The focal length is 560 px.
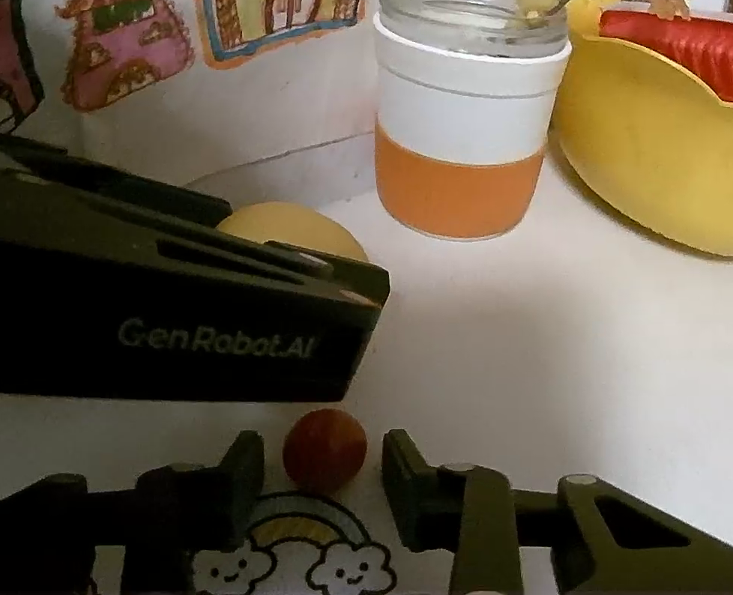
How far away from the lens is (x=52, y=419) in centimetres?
17.3

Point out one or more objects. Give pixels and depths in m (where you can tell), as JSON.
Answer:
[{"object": "small round red fruit", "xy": [324, 450], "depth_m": 0.157}, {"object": "white-and-orange glass jar", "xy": [466, 124]}, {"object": "yellow plastic bowl", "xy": [691, 168], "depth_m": 0.210}]

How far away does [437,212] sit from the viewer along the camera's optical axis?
246mm

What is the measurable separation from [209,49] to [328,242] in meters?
0.09

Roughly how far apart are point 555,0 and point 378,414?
174 mm

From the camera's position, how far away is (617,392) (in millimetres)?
195

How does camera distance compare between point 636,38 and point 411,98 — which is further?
point 636,38

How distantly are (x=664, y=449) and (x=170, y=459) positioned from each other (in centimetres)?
17.0

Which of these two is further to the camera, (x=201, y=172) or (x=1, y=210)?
(x=201, y=172)

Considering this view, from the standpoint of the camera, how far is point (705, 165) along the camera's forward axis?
0.669ft

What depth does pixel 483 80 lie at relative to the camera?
0.20 meters

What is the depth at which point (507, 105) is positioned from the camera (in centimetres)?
20.5

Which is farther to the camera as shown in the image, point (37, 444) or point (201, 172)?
point (201, 172)

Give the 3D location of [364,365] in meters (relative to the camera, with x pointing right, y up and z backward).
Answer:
(-0.001, -0.024, -0.202)

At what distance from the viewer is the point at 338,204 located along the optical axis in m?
0.28

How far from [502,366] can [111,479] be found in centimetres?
14.2

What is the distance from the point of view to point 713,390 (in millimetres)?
195

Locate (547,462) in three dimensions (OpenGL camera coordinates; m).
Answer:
(0.060, -0.054, -0.173)
